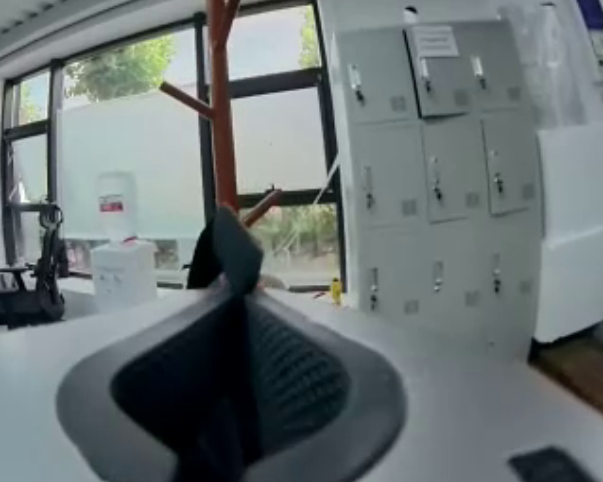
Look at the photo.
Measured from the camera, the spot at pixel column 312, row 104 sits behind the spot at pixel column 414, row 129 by 2.3 ft.
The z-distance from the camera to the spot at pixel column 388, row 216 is 4.1 ft.
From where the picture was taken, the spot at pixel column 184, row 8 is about 5.1 ft away.
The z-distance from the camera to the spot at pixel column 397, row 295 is 4.4 ft.
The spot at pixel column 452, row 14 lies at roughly 4.7 ft from the camera.
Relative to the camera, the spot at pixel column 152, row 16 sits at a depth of 5.1 ft.
